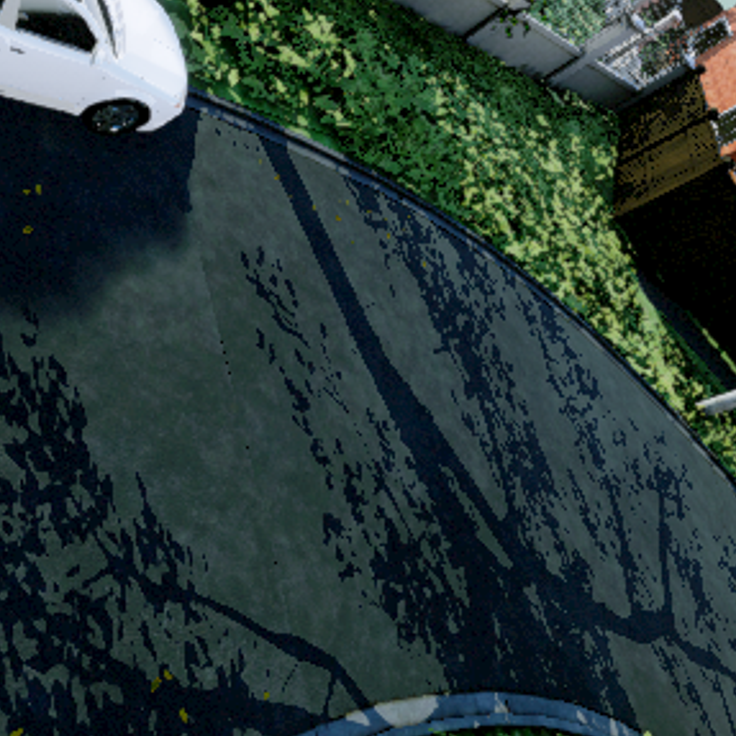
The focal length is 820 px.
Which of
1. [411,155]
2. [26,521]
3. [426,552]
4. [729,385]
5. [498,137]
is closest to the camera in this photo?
[26,521]

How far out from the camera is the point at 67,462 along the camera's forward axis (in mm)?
6383

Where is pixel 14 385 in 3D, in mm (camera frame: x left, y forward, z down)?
(2789, 6202, 152)

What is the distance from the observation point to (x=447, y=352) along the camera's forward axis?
38.6 feet

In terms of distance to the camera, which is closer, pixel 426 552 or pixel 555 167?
pixel 426 552

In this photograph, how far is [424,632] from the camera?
9122 mm

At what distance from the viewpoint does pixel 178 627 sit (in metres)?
6.72

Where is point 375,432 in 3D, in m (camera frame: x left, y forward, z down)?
(-0.02, 9.77, 0.66)

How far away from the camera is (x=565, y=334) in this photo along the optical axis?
1525 cm

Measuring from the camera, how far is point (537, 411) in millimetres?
13128

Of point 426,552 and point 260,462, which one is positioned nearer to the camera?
point 260,462

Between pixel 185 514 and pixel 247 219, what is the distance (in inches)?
147

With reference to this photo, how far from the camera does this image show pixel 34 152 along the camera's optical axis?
7.18 meters

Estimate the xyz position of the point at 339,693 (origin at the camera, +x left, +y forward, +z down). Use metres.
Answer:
(0.33, 7.90, 2.78)

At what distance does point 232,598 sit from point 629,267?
14.4 metres

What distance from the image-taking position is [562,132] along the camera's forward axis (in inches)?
790

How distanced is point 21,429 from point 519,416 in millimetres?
8013

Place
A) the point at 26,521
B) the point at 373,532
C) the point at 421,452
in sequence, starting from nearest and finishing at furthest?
the point at 26,521 < the point at 373,532 < the point at 421,452

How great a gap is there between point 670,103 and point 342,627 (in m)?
18.4

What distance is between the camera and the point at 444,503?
33.8 ft

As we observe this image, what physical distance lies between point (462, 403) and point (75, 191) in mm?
6078

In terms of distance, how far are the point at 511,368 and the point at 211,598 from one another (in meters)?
7.16

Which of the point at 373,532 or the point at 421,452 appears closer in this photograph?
the point at 373,532
